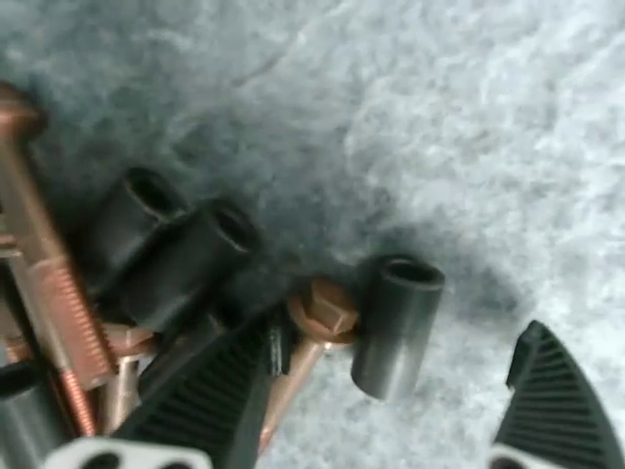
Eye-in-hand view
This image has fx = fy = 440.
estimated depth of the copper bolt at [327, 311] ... 10.8 centimeters
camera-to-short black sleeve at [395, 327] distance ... 10.5 centimeters
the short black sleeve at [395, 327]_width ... 1.7 centimeters
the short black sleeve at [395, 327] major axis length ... 3.6 centimeters
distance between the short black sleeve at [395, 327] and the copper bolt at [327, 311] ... 1.7 centimeters
